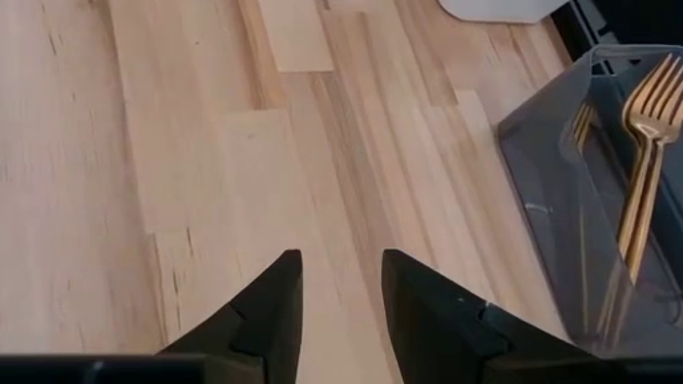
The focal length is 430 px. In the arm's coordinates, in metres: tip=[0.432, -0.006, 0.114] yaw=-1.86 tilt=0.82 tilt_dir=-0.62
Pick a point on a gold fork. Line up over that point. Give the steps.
Gold fork: at (654, 121)
Where the gripper would land: (249, 319)
Offset right in the image ≈ 0.278 m
Offset up in the image ≈ 0.142 m
Image right, in the arm's axes = (cos(yaw), sin(yaw)) = (cos(-1.86), sin(-1.86)) = (-0.285, -0.958)
Image up, in the arm's axes = (-sin(yaw), cos(yaw)) = (0.958, -0.285)
Move = offset right · image right + offset up · image up = 0.278 · (-0.285, -0.958) + 0.142 · (0.958, -0.285) = (0.057, -0.307) m
Target = tip + move = (0.432, -0.006) + (0.057, -0.307) = (0.489, -0.313) m
Length of the move = √(0.057² + (-0.307)²) = 0.312 m
Lined up to begin with (within 0.02 m)? 0.312 ≥ 0.02, so no
